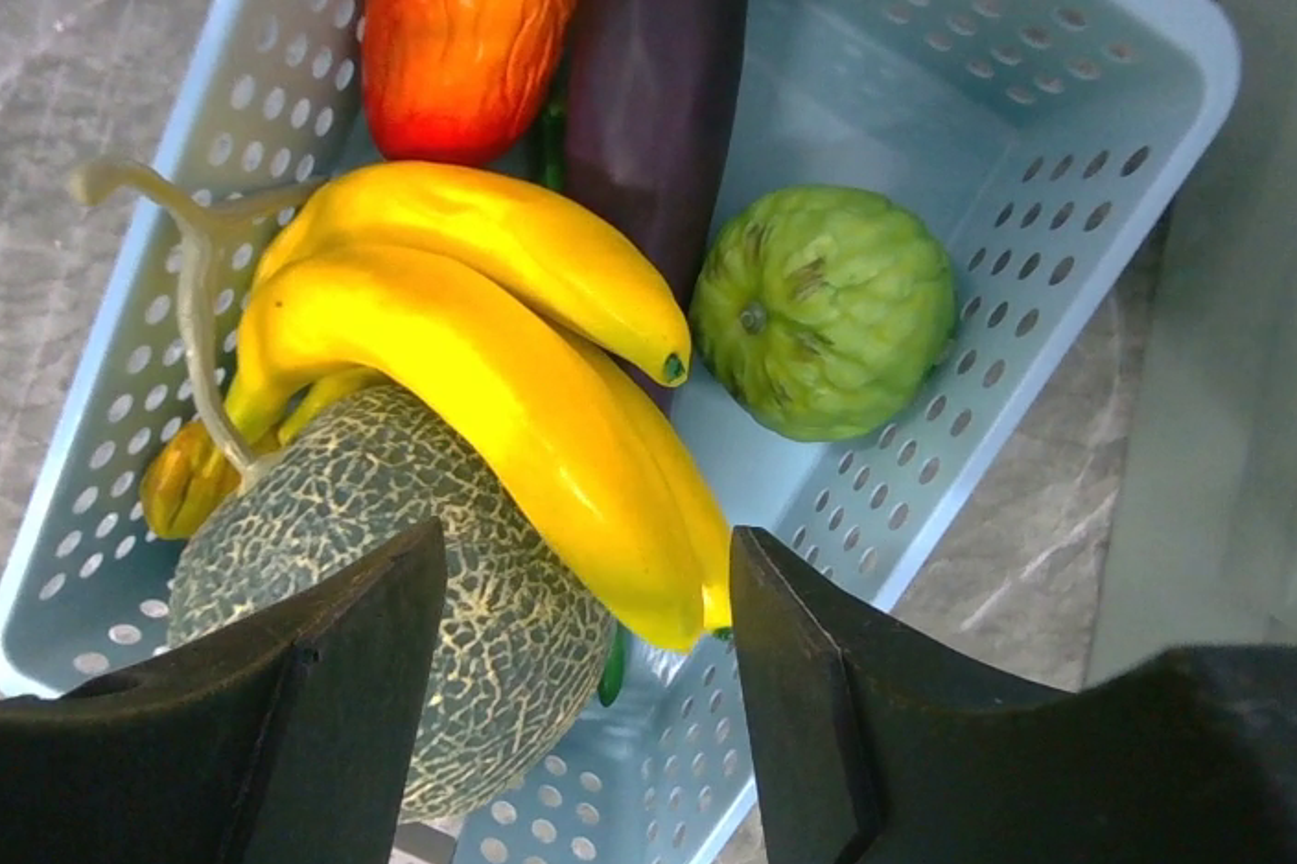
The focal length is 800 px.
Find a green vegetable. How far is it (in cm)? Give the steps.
Position in the image: (824, 303)
Opposite edges: (755, 418), (885, 200)
Apparent span = √((885 - 755)² + (418 - 200)²) = 254 px
True span ≈ 6.7 cm
Depth = focal length × true span / apparent span = 800 × 6.7 / 254 = 21.1 cm
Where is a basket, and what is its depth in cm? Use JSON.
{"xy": [1019, 111], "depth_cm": 23.9}
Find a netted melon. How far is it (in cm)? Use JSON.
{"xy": [378, 470], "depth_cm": 18.4}
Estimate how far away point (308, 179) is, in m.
0.24
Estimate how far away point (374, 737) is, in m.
0.11
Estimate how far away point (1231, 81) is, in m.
0.18
